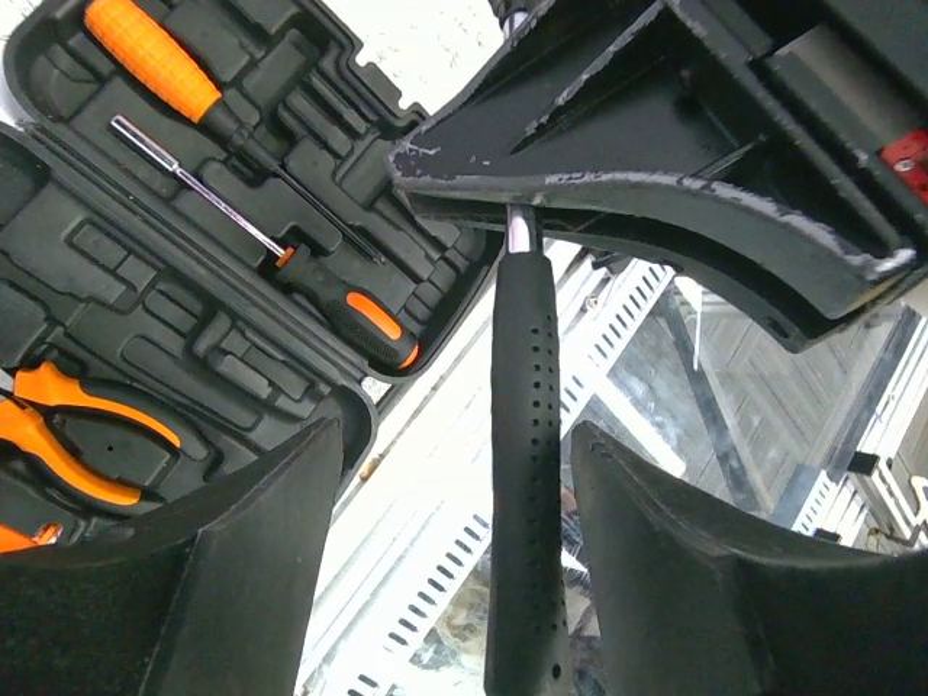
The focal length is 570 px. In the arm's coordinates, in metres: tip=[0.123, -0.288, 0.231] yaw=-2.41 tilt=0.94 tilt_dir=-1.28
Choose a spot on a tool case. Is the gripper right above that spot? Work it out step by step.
Tool case: at (134, 286)
Spot straight below the gripper: (453, 426)
Offset right in the picture: about -0.074 m
Offset up in the picture: about 0.046 m
Picture right, in the arm's axes = (cos(yaw), sin(yaw)) = (cos(-2.41), sin(-2.41)) = (-0.744, -0.668)
Picture up, in the arm's axes = (-sin(yaw), cos(yaw)) = (0.668, -0.744)
Move = offset right * picture right + offset up * picture up = -0.074 * (-0.744, -0.668) + 0.046 * (0.668, -0.744) = (0.086, 0.015) m
New position = tip + move = (0.123, -0.288) + (0.086, 0.015) = (0.209, -0.273) m
Distance to move = sqrt(0.086^2 + 0.015^2) = 0.087 m
Lined up (within 0.02 m)? 0.087 >= 0.02, so no
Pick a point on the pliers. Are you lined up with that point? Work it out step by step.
Pliers: at (44, 387)
Spot straight below the gripper: (453, 426)
Offset right in the picture: about -0.111 m
Offset up in the picture: about -0.002 m
Picture right, in the arm's axes = (cos(yaw), sin(yaw)) = (cos(-2.41), sin(-2.41)) = (-0.744, -0.668)
Picture up, in the arm's axes = (-sin(yaw), cos(yaw)) = (0.668, -0.744)
Move = offset right * picture right + offset up * picture up = -0.111 * (-0.744, -0.668) + (-0.002) * (0.668, -0.744) = (0.081, 0.076) m
New position = tip + move = (0.123, -0.288) + (0.081, 0.076) = (0.204, -0.212) m
Distance to move = sqrt(0.081^2 + 0.076^2) = 0.111 m
Lined up (within 0.02 m)? 0.111 >= 0.02, so no
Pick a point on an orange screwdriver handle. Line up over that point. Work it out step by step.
Orange screwdriver handle: at (121, 25)
Spot straight below the gripper: (453, 426)
Offset right in the picture: about -0.076 m
Offset up in the picture: about 0.168 m
Picture right, in the arm's axes = (cos(yaw), sin(yaw)) = (cos(-2.41), sin(-2.41)) = (-0.744, -0.668)
Picture up, in the arm's axes = (-sin(yaw), cos(yaw)) = (0.668, -0.744)
Move = offset right * picture right + offset up * picture up = -0.076 * (-0.744, -0.668) + 0.168 * (0.668, -0.744) = (0.169, -0.074) m
New position = tip + move = (0.123, -0.288) + (0.169, -0.074) = (0.292, -0.362) m
Distance to move = sqrt(0.169^2 + (-0.074)^2) = 0.184 m
Already lined up (within 0.02 m)? 0.184 >= 0.02, so no
